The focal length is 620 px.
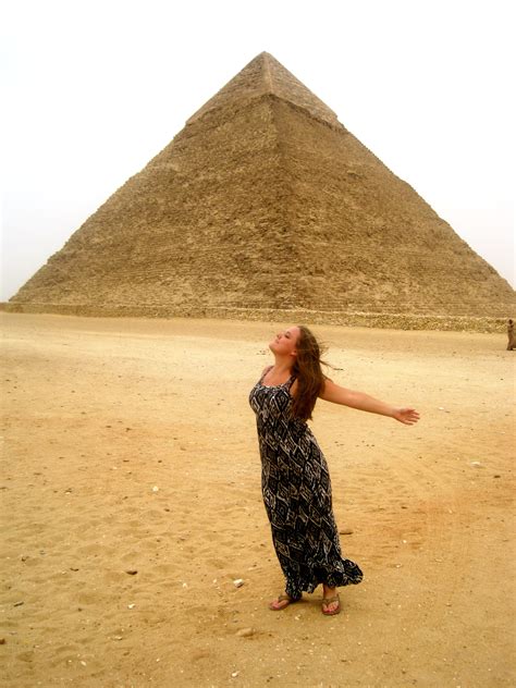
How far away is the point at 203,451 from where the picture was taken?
504cm

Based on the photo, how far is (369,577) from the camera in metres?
2.90

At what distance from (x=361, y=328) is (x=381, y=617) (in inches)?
725

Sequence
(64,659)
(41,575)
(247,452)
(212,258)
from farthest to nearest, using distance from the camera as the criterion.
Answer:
(212,258)
(247,452)
(41,575)
(64,659)

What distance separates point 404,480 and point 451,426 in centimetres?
184

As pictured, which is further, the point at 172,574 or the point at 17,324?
the point at 17,324

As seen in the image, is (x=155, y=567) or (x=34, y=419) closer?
(x=155, y=567)

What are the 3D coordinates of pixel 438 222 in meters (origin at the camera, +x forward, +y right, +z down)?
(46.88, 13.65, -9.19)

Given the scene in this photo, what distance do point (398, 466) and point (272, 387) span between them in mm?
2446

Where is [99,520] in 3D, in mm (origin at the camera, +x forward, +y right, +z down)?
(3605, -923, 1031)

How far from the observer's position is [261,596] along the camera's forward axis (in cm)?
278

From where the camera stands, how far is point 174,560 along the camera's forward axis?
3.16 metres

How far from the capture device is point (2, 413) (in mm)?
6039

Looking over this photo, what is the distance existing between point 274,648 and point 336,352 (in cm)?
1101

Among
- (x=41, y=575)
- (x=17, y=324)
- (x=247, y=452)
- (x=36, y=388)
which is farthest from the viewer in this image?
(x=17, y=324)

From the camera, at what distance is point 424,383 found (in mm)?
8617

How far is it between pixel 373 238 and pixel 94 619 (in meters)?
36.8

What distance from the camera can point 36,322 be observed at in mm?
27359

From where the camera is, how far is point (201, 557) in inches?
125

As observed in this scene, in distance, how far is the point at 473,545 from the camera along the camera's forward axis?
322cm

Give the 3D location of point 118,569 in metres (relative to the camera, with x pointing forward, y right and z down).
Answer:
(3.04, -0.69, 1.11)

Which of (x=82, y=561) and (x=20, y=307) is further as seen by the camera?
(x=20, y=307)

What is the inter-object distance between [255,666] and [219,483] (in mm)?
2072
